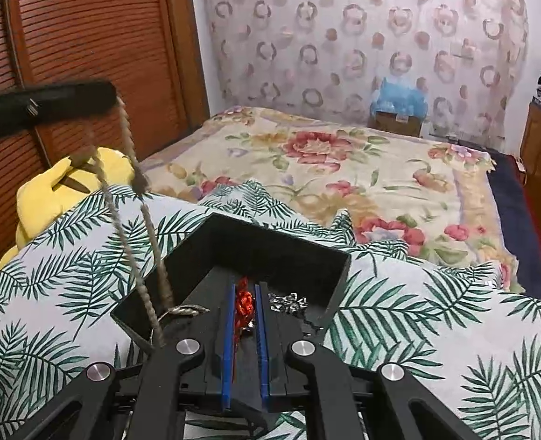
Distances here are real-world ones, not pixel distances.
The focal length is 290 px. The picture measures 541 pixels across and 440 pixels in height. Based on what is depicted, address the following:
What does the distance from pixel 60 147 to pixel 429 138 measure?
2071 millimetres

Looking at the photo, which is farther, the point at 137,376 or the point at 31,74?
the point at 31,74

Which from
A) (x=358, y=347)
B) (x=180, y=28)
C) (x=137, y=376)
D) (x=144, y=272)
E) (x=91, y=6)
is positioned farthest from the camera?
(x=180, y=28)

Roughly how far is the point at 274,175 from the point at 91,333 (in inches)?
31.80

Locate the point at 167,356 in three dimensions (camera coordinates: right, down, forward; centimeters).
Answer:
(-2.8, 3.9, 7.1)

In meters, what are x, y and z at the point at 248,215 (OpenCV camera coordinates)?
(-0.056, -0.012, 0.720)

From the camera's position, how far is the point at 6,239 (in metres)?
0.63

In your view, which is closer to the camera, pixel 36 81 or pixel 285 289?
pixel 285 289

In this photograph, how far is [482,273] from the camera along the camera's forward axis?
0.53 m

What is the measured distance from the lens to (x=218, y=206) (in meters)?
0.72

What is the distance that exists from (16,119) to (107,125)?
1.04 meters

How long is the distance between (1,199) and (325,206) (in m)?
1.00

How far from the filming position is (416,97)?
1.59 metres

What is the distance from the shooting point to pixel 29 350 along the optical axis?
0.624ft

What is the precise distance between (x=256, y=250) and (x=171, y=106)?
47.11 inches

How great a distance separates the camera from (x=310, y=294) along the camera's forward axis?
0.758ft

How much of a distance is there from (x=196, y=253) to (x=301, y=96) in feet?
6.53

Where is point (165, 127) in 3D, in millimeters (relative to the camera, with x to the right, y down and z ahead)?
(-478, -426, 1209)

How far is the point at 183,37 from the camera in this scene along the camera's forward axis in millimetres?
1162

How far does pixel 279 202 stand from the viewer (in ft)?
2.69

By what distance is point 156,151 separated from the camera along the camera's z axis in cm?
118.2

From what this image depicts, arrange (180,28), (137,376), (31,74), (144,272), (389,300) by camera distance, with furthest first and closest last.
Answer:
(180,28) → (31,74) → (144,272) → (389,300) → (137,376)
